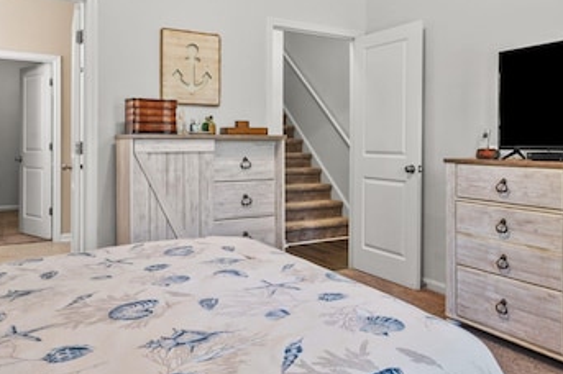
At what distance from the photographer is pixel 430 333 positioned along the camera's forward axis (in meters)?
1.13

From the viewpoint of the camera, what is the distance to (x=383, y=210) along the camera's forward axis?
4246mm

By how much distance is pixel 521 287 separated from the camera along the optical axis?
2659 millimetres

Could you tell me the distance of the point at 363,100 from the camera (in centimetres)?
439

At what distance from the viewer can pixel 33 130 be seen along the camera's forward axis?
6.42m

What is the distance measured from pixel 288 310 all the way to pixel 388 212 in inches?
119

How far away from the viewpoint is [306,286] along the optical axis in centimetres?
148

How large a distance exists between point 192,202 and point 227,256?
164 centimetres

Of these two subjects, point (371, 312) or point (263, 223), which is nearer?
point (371, 312)

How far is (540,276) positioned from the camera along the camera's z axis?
2.55m

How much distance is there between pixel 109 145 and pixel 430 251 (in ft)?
7.77

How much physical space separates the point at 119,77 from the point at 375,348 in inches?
124

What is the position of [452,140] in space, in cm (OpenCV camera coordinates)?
(121, -33, 371)

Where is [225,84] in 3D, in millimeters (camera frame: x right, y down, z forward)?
(-390, -753, 4076)

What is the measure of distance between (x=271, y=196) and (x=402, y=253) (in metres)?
1.12

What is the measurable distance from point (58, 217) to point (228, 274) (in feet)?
15.7

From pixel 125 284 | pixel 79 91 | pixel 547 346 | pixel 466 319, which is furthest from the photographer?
pixel 79 91

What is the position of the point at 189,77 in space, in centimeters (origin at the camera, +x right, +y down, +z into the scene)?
(-62, -77, 393)

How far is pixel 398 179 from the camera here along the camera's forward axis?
4082 mm

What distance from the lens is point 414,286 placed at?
156 inches

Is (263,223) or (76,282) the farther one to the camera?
(263,223)

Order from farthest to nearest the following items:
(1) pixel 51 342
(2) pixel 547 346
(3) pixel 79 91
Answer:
(3) pixel 79 91 > (2) pixel 547 346 > (1) pixel 51 342

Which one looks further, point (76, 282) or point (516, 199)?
point (516, 199)
